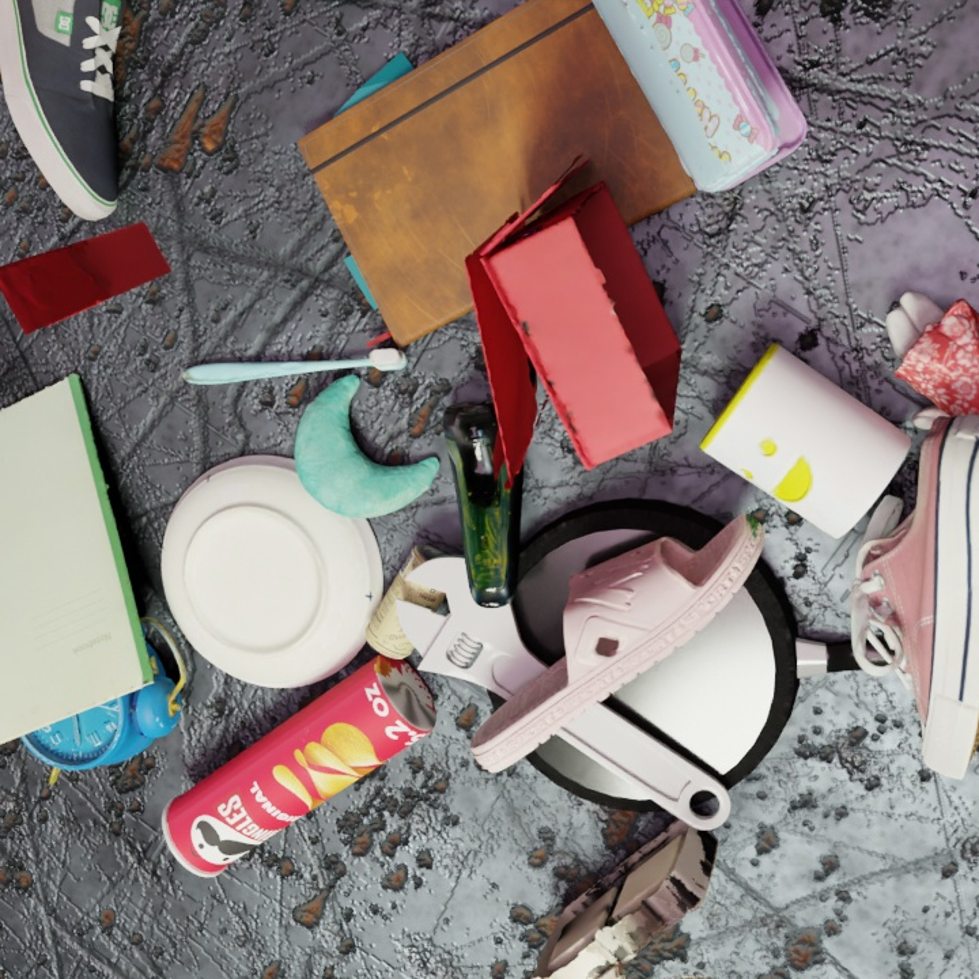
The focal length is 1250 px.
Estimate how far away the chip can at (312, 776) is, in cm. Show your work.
Edge pixels: (171, 855), (424, 681)
Actual span across the line of sight ≈ 23.0 cm
Apparent span = √((424 - 171)² + (855 - 681)²) = 307 px
Depth = focal length × actual span / apparent span = 1250 × 23.0 / 307 = 93.6 cm
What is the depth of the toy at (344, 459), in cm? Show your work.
Edge pixels: (308, 404), (407, 506)
Actual span across the line of sight ≈ 10.3 cm
Apparent span = √((407 - 308)² + (506 - 404)²) = 142 px
Depth = focal length × actual span / apparent span = 1250 × 10.3 / 142 = 90.7 cm
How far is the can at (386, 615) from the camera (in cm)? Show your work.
Edge pixels: (430, 551), (370, 648)
Actual span across the line of sight ≈ 8.3 cm
Apparent span = √((430 - 370)² + (648 - 551)²) = 114 px
Depth = focal length × actual span / apparent span = 1250 × 8.3 / 114 = 91.0 cm
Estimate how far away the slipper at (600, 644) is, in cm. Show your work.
Edge pixels: (472, 738), (763, 532)
Actual span across the line of sight ≈ 22.9 cm
Apparent span = √((763 - 472)² + (738 - 532)²) = 357 px
Depth = focal length × actual span / apparent span = 1250 × 22.9 / 357 = 80.2 cm
